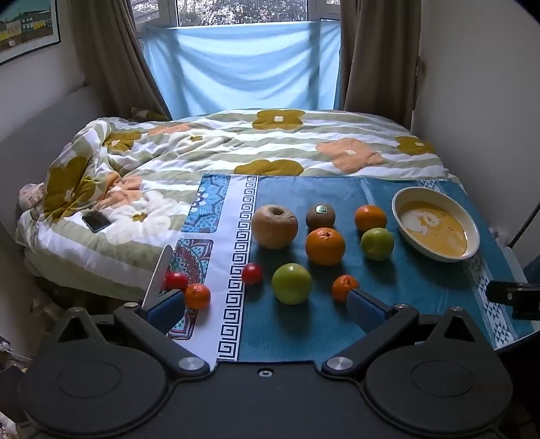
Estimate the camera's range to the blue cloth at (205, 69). 1.439 m
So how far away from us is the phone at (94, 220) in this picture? 0.796 m
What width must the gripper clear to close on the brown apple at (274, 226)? 0.072 m
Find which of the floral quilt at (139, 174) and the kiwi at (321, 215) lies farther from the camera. the floral quilt
